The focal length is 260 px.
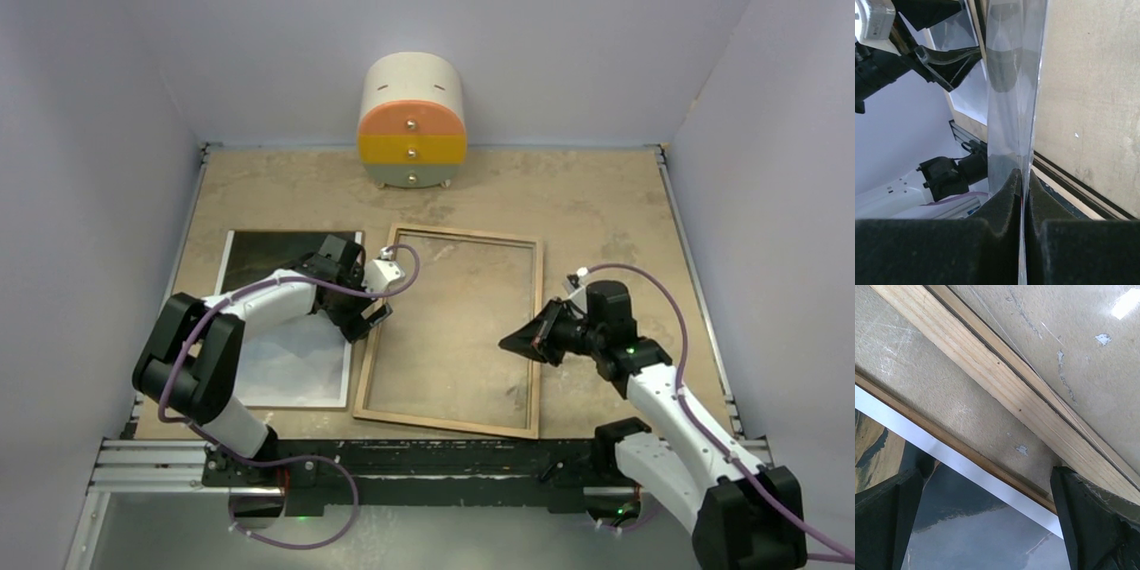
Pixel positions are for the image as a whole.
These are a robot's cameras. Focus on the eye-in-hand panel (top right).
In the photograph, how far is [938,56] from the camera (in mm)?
331

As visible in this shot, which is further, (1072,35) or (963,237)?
(1072,35)

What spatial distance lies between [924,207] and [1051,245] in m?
0.894

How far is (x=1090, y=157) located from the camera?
26.8 cm

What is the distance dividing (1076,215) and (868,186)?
2.255 ft

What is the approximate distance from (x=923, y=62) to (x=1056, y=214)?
10.77 inches

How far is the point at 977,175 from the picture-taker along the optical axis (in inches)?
22.96

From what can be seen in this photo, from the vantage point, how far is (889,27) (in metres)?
0.285

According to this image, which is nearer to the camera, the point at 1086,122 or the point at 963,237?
the point at 963,237

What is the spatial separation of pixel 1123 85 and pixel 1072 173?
0.147m

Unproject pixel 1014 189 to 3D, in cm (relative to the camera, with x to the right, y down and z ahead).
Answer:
(0.7, 1.9, 10.6)

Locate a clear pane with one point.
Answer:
[1012,89]

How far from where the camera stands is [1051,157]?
34.5 cm

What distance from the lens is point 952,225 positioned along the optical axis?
0.035 meters

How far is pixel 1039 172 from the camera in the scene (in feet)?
1.172

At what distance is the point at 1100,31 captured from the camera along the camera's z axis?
0.639 feet

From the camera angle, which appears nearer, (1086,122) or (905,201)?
(1086,122)

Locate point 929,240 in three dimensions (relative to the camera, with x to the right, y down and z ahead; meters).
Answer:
(-0.008, 0.012, 0.033)
